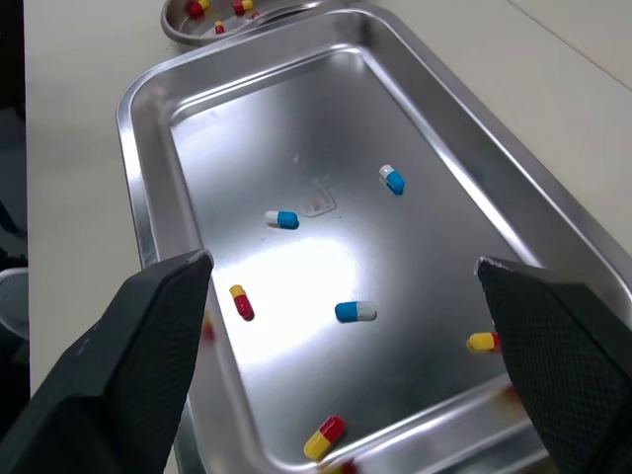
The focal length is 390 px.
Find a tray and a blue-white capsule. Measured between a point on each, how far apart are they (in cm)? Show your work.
Tray: pixel (283, 116), depth ≈ 28.4 cm
Blue-white capsule: pixel (352, 311), depth ≈ 20.0 cm
Difference in the image plane ≈ 13.5 cm
Depth difference = 28.4 - 20.0 = 8.4 cm
Distance = √(difference in the image plane² + depth difference²) = √(13.5² + 8.4²) = 15.9 cm
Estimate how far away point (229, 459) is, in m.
0.16
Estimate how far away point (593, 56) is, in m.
0.28
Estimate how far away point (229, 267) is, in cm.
22.0
